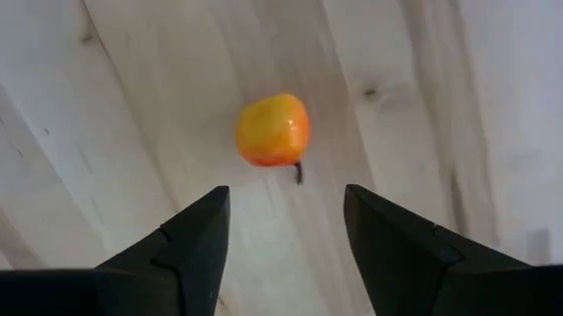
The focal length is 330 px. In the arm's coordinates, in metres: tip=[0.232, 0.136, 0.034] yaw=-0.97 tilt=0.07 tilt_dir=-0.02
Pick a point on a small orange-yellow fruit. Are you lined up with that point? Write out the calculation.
Small orange-yellow fruit: at (274, 130)
Where the gripper would land: (283, 159)
Offset right in the image ≈ -0.007 m
Offset up in the image ≈ 0.020 m
Image right, in the arm's axes = (cos(yaw), sin(yaw)) = (cos(-0.97), sin(-0.97)) = (0.565, -0.825)
Image up, in the arm's axes = (-sin(yaw), cos(yaw)) = (0.825, 0.565)
Move = offset right · image right + offset up · image up = -0.007 · (0.565, -0.825) + 0.020 · (0.825, 0.565) = (0.013, 0.017) m
Goal = tip + move = (0.232, 0.136) + (0.013, 0.017) = (0.245, 0.153) m
Distance to move = √(0.013² + 0.017²) = 0.021 m
Lined up (within 0.02 m)? 0.021 ≥ 0.02, so no
